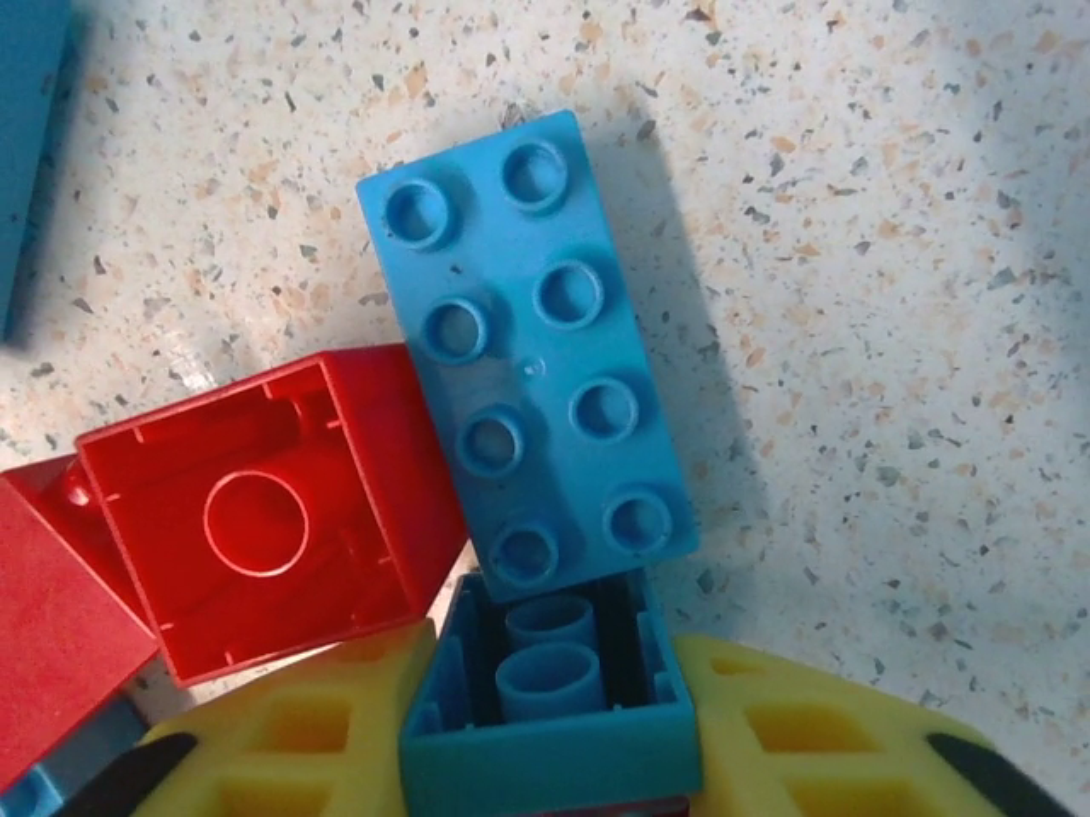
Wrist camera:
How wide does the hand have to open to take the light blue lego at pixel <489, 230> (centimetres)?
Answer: The physical width of the light blue lego at pixel <489, 230> comes out to 3.0 centimetres.
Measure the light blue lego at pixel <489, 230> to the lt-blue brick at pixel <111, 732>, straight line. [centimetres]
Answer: Measured in 3D, the distance from the light blue lego at pixel <489, 230> to the lt-blue brick at pixel <111, 732> is 11.1 centimetres.
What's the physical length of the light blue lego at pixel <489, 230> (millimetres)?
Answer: Taking its longest dimension, the light blue lego at pixel <489, 230> measures about 63 millimetres.
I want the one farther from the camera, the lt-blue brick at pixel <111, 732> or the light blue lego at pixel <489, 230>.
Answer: From the camera's viewpoint, the farther of the lt-blue brick at pixel <111, 732> and the light blue lego at pixel <489, 230> is the lt-blue brick.
